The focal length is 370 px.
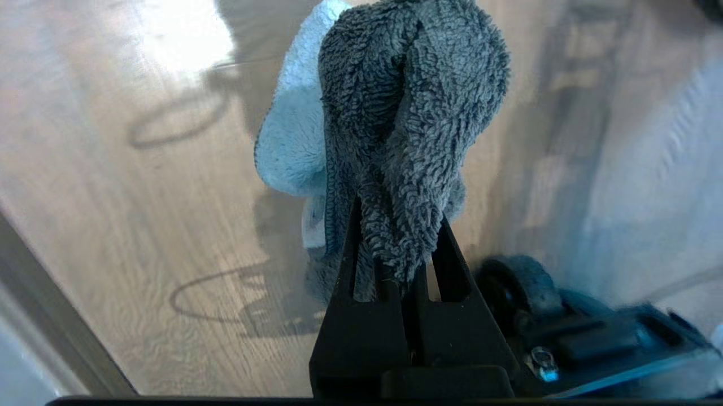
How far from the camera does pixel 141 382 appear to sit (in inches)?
22.96

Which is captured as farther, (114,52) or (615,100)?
(615,100)

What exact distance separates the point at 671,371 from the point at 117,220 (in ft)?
2.170

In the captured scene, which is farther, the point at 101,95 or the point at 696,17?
the point at 696,17

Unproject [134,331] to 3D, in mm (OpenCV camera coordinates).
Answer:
(-337, 184, 530)

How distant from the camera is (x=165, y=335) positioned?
54.5 cm

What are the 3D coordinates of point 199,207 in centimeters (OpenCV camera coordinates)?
(-20.7, 0.0, 45.9)

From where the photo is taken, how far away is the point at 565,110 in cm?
51.7

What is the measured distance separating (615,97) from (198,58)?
0.560 metres

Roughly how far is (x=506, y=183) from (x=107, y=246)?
56.1 centimetres

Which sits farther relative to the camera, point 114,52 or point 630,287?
point 630,287

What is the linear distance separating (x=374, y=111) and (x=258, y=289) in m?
0.497

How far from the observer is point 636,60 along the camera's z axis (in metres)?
0.501

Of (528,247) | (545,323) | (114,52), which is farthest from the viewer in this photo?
(528,247)

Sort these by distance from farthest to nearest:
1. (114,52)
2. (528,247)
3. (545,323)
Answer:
(528,247) → (545,323) → (114,52)

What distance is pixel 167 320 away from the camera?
1.744 ft

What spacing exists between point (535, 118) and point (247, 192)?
1.337 feet

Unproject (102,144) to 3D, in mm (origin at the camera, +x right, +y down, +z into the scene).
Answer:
(-288, -70, 397)

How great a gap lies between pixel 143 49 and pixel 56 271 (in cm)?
31.0

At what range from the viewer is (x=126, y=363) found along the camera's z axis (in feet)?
1.827

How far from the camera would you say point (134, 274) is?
19.03 inches

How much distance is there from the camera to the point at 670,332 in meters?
0.430

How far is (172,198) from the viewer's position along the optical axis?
1.460ft
